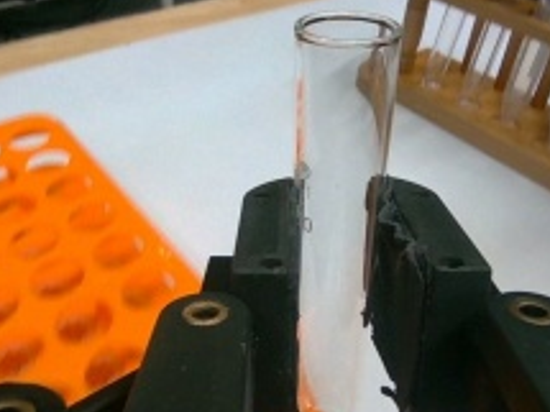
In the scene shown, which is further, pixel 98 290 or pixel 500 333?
pixel 98 290

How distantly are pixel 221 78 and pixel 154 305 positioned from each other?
257 mm

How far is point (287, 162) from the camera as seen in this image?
331 millimetres

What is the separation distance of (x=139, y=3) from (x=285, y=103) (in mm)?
1953

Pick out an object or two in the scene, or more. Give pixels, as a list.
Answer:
- clear glass test tube (338, 218)

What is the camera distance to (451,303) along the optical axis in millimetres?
73

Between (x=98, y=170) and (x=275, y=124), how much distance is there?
0.152 meters

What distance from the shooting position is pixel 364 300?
3.49 inches

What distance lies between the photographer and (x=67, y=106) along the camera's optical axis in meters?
0.367

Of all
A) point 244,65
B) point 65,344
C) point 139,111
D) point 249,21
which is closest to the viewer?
point 65,344

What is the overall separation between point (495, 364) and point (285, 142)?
0.946ft

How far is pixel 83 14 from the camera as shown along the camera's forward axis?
6.668 feet

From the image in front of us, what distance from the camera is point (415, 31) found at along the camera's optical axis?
0.376 m

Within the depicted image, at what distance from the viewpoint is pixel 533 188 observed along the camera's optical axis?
12.73 inches

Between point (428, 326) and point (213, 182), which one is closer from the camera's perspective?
point (428, 326)

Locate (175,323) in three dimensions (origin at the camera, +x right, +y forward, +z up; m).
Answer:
(-0.012, 0.069, -0.015)

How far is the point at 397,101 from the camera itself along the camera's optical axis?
15.38 inches

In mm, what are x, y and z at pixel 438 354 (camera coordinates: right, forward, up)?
(22, 75, -20)
